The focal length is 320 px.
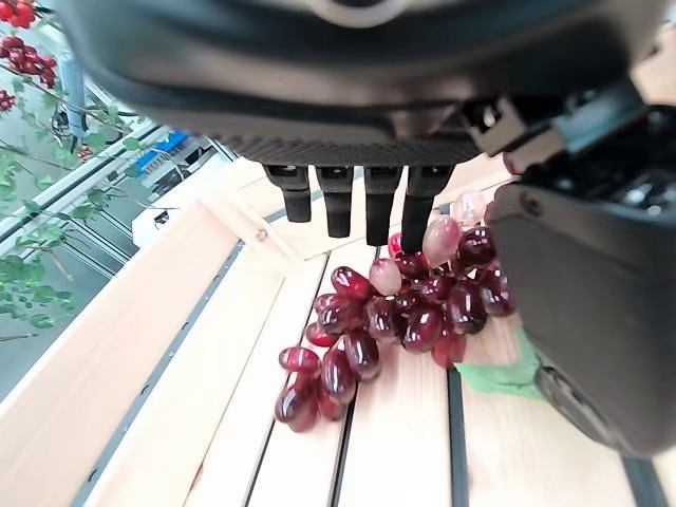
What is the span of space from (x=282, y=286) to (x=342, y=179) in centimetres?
22.1

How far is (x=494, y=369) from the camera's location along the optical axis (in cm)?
16.4

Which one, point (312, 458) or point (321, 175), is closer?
point (321, 175)

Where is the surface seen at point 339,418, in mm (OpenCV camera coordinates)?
(-9, 93, 190)

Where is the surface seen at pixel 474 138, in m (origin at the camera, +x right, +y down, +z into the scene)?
(0.025, -0.026, 0.066)

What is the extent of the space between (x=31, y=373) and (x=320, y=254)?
22.7cm

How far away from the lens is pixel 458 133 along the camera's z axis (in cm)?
6.7

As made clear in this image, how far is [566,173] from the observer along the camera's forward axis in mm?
61

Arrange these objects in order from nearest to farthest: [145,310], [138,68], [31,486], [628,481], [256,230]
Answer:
[138,68] → [628,481] → [31,486] → [145,310] → [256,230]

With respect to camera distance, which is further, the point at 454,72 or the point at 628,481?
the point at 628,481

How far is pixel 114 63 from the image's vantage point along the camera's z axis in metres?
0.05

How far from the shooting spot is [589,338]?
0.07 meters

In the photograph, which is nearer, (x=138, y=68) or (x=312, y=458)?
(x=138, y=68)

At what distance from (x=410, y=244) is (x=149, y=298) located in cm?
22.7

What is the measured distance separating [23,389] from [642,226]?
295 millimetres

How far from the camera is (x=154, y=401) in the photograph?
0.23 meters

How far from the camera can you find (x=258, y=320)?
0.30m

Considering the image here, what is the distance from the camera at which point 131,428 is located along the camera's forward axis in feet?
0.70

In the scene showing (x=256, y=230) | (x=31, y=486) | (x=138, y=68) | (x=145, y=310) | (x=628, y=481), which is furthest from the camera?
(x=256, y=230)

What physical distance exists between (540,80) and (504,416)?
14.7 cm

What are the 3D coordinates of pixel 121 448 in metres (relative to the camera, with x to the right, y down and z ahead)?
(-0.151, 0.120, 0.205)

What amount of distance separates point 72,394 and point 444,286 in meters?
0.25

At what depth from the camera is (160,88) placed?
5.3cm
